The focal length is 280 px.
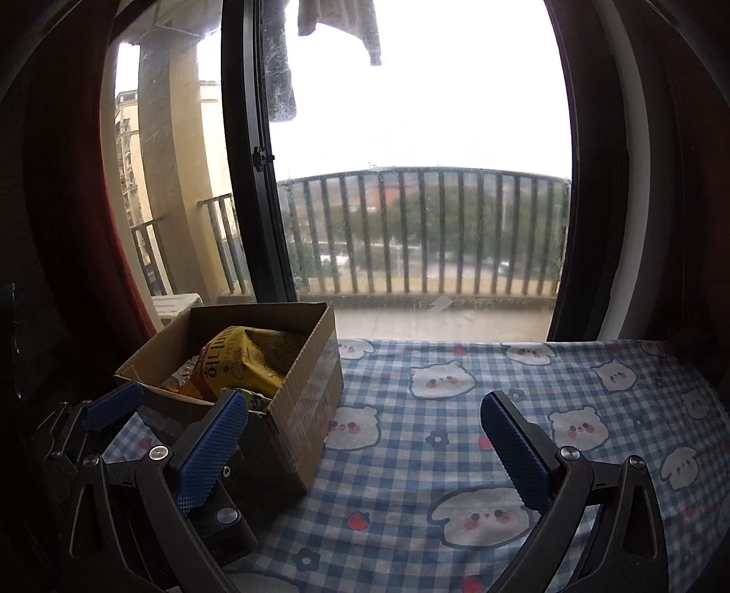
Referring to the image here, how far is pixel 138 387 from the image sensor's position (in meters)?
0.151

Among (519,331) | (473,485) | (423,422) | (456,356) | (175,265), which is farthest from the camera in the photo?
(175,265)

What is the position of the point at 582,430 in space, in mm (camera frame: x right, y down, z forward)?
(305, 164, 276)

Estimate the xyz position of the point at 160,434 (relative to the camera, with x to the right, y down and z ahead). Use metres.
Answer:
(-0.269, 0.162, 0.275)

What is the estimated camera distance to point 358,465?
301mm

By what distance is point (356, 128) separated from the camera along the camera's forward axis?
0.519 meters

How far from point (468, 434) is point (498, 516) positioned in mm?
123

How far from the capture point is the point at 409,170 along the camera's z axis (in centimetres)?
55.2

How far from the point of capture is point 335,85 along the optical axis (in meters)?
0.467

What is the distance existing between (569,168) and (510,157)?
156 millimetres

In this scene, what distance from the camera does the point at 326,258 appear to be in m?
0.700

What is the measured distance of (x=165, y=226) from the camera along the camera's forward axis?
191.8cm

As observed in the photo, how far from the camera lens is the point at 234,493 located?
26.3 cm

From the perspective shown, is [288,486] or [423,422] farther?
[423,422]

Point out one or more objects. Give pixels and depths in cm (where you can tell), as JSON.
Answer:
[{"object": "yellow bag", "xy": [242, 365], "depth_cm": 28.3}, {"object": "blue checked tablecloth", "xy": [456, 411], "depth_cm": 35.8}, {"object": "box", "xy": [297, 411], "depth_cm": 24.3}, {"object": "big window", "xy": [411, 183]}]

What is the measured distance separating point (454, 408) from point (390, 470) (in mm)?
129

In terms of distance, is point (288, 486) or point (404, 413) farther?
point (404, 413)

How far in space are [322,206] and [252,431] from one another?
54.8 centimetres
